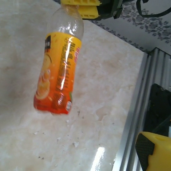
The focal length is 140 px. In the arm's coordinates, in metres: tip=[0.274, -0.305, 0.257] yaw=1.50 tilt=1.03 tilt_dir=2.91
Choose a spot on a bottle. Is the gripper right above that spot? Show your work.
Bottle: pixel (58, 73)
Where the gripper would land: (37, 161)
Error right in the picture: about 0.005 m
Error up in the picture: about 0.103 m
Picture right, in the arm's axes = (cos(yaw), sin(yaw)) = (cos(1.50), sin(1.50)) = (0.071, 0.997)
Picture up, in the arm's axes = (-sin(yaw), cos(yaw)) = (-0.997, 0.071)
Move = error right * picture right + error up * picture up = 0.005 * (0.071, 0.997) + 0.103 * (-0.997, 0.071) = (-0.102, 0.012) m
Target = tip + move = (0.274, -0.305) + (-0.102, 0.012) = (0.172, -0.293) m
Length of the move = sqrt((-0.102)^2 + 0.012^2) = 0.103 m
Lined up (within 0.02 m)? 0.103 >= 0.02, so no
